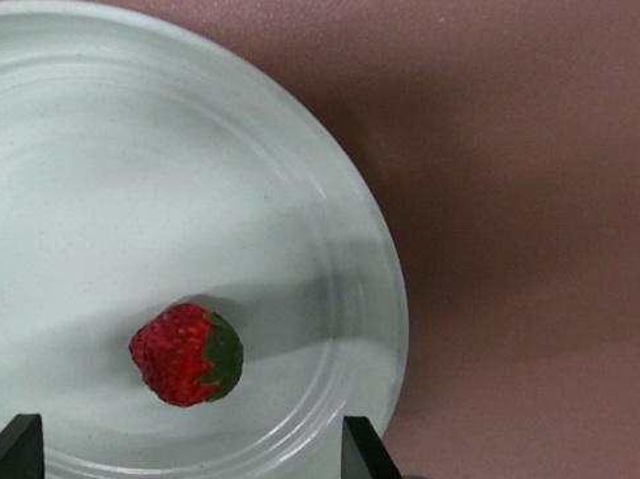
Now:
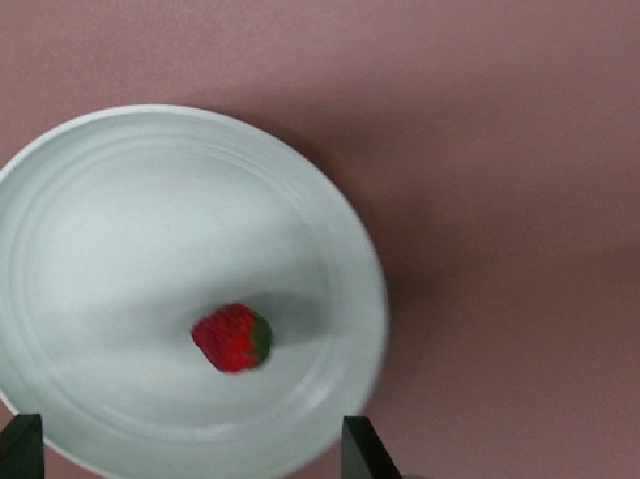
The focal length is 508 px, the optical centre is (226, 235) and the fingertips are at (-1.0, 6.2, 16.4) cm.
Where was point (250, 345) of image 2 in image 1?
[204, 366]
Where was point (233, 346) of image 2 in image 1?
[179, 370]
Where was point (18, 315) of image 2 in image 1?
out of view
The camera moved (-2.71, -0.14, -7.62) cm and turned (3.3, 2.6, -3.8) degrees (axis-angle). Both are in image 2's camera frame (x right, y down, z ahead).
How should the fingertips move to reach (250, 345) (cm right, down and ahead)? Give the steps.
In image 1: (204, 366)
Lens distortion: small
With the camera's turn undone = (204, 366) rotated by (-3.3, -2.6, 3.8) degrees = (170, 396)
Shift in x = 170 - 250 = -80 px
Pixels from centre = 170 - 226 = -56 px
Depth = (focal length × move right - pixels from centre × move ahead) / shift = (508 × (-2.71) - (-56) × (-7.62)) / (-80) = (-1376.68 - 426.72) / (-80) = -1803.4 / (-80) = 22.5 cm
Right of the camera = (x - centre x) × depth / focal length = (250 - 226) × 22.5 / 508 = 1.1 cm
Down from the camera = (y - centre y) × depth / focal length = (345 - 235) × 22.5 / 508 = 4.9 cm
Offset = (right, down, depth) - fingertips = (1.1, 4.9, 22.5) - (-1.0, 6.2, 16.4) = (2.1, -1.3, 6.1) cm
Would the fingertips close on that exact spot? no
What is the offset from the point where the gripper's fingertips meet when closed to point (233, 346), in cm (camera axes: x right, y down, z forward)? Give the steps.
In image 1: (179, 370)
Lens distortion: small
With the camera's turn undone = (179, 370) rotated by (-3.3, -2.6, 3.8) degrees = (145, 398)
Shift in x = 145 - 233 = -88 px
Pixels from centre = 145 - 226 = -81 px
Depth = (focal length × move right - pixels from centre × move ahead) / shift = (508 × (-2.71) - (-81) × (-7.62)) / (-88) = (-1376.68 - 617.22) / (-88) = -1993.9 / (-88) = 22.7 cm
Right of the camera = (x - centre x) × depth / focal length = (233 - 226) × 22.7 / 508 = 0.3 cm
Down from the camera = (y - centre y) × depth / focal length = (346 - 235) × 22.7 / 508 = 5.0 cm
Offset = (right, down, depth) - fingertips = (0.3, 5.0, 22.7) - (-1.0, 6.2, 16.4) = (1.3, -1.2, 6.3) cm
Would the fingertips close on that exact spot? no
